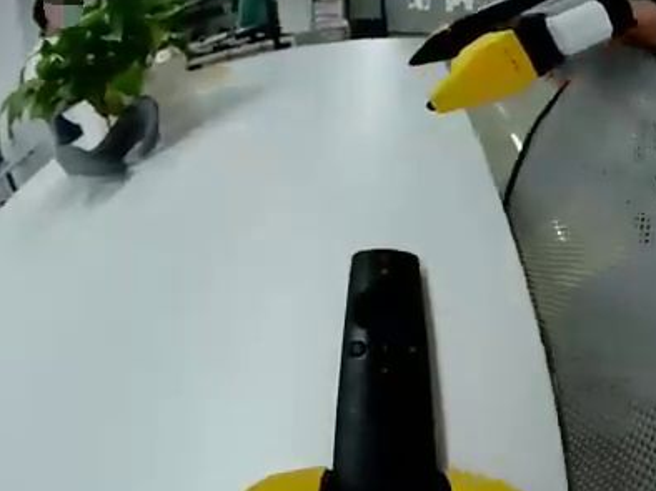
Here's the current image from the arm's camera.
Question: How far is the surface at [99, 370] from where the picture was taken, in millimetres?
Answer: About 179 mm

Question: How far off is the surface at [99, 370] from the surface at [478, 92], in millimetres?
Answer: About 256 mm

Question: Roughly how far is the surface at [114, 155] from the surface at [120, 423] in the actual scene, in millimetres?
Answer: About 415 mm

